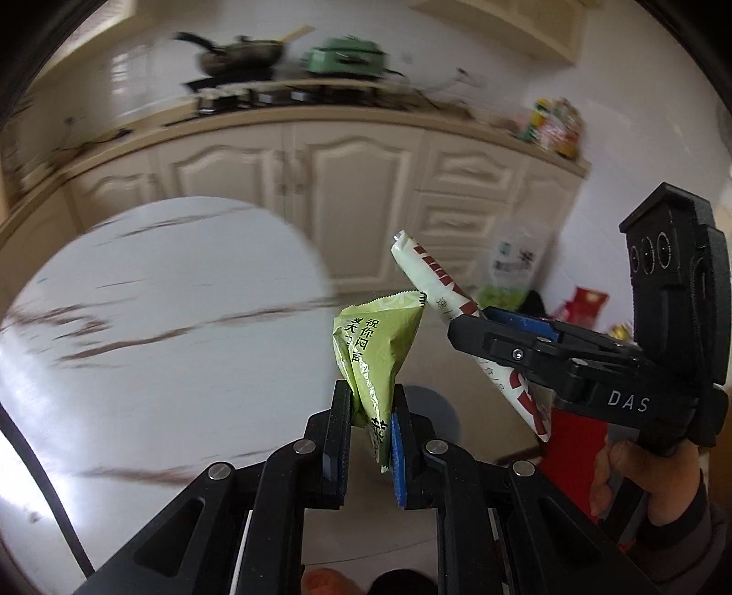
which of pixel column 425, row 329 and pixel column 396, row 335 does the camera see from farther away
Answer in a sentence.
That would be pixel column 425, row 329.
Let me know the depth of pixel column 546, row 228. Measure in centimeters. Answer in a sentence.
It's 105.7 cm away.
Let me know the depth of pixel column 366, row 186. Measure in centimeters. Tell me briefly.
About 81.6 cm.
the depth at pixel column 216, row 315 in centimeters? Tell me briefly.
Depth: 23.4 cm.
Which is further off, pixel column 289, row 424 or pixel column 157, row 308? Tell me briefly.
Probably pixel column 157, row 308.
